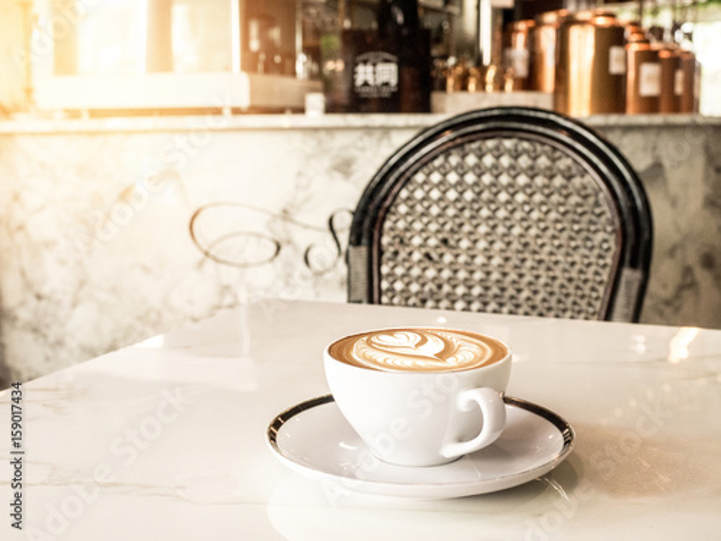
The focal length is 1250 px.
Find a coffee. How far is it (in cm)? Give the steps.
Pixel: (418, 349)
Edge pixels: (329, 349), (508, 352)
Size in the image = √((508 - 329)² + (352 - 349)²) = 179 px
Real size ≈ 10.5 cm
Distance = focal length · real size / size in the image = 1250 · 10.5 / 179 = 73.3 cm
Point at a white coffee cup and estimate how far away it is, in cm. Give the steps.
Pixel: (420, 391)
Edge pixels: (328, 380), (503, 403)
Size in the image = √((503 - 328)² + (403 - 380)²) = 177 px
Real size ≈ 9.9 cm
Distance = focal length · real size / size in the image = 1250 · 9.9 / 177 = 69.9 cm
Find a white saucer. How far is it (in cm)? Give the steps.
Pixel: (463, 476)
Edge pixels: (270, 447), (564, 456)
Size in the image = √((564 - 270)² + (456 - 447)²) = 294 px
Real size ≈ 16.8 cm
Distance = focal length · real size / size in the image = 1250 · 16.8 / 294 = 71.4 cm
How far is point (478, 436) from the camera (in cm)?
69.2
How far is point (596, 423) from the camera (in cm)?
77.7
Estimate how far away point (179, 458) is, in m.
0.73
